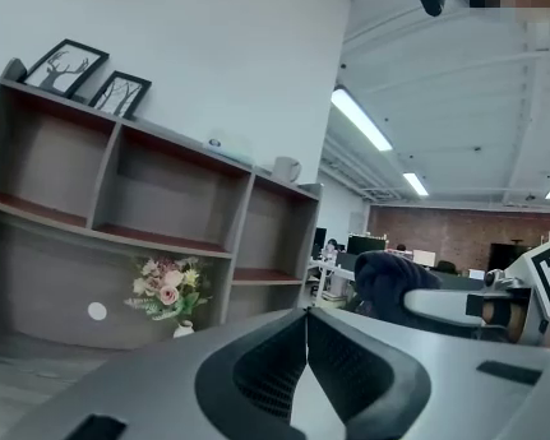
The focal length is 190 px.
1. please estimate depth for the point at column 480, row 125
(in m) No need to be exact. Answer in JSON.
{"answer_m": 1.45}
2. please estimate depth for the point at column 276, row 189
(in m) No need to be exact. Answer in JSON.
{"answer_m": 0.60}
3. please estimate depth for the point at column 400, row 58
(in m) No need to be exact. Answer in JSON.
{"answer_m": 1.21}
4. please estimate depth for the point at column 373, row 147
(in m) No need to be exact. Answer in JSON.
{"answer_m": 3.01}
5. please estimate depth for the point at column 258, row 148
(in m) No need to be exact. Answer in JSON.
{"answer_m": 0.62}
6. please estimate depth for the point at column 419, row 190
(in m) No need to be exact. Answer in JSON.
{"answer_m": 3.67}
